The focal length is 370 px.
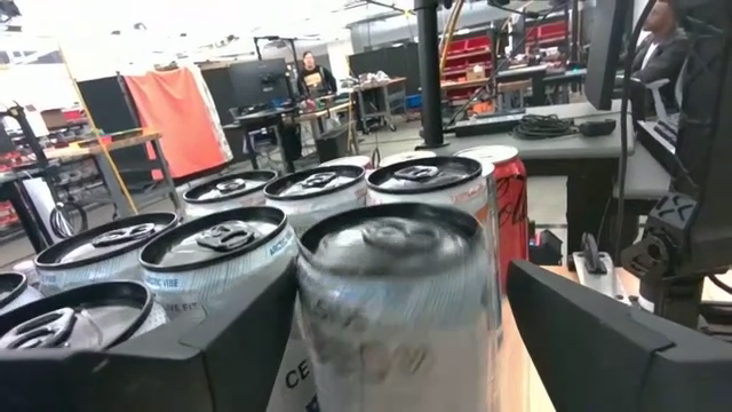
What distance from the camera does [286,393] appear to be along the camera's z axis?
0.131 meters

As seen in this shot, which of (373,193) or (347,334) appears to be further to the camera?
(373,193)

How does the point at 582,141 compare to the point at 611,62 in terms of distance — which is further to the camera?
the point at 582,141

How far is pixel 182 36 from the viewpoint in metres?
4.446

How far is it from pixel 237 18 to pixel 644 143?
4.852 m

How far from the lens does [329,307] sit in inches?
3.58

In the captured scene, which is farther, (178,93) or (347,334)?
(178,93)

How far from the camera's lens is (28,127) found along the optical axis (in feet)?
7.799

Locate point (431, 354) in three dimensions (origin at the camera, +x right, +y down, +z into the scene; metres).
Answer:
(0.015, 0.035, 0.089)

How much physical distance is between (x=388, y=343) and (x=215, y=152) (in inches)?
206.32

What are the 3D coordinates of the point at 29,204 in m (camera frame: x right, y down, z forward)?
(-2.395, -0.036, 2.581)

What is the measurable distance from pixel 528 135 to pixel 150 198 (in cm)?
405.5

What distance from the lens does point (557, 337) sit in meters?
0.083

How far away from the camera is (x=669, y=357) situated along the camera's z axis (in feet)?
0.184

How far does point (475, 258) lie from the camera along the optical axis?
91mm

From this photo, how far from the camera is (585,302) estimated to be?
3.00 inches

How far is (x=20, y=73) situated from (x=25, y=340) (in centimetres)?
514.2

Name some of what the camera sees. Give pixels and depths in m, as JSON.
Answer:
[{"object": "silver can", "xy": [395, 309], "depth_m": 0.086}]
